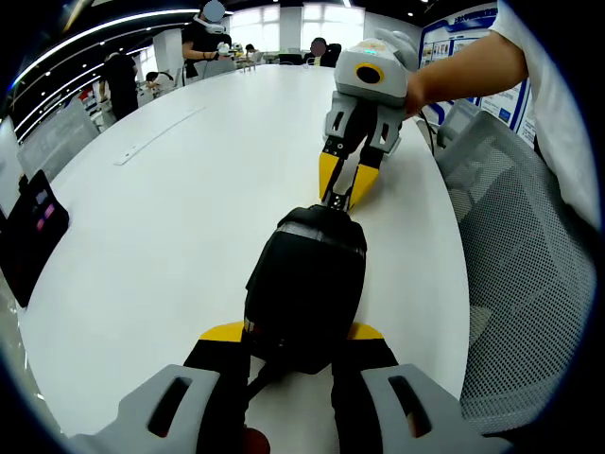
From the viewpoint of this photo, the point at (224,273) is 0.161 m away.
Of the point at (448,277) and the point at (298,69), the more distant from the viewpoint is the point at (298,69).
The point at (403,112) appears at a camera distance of 0.172 m.
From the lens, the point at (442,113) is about 1.844 m away.
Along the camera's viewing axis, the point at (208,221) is 0.194 m out.
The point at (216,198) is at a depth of 0.216 m.
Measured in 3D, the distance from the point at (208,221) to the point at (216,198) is 0.036 m.
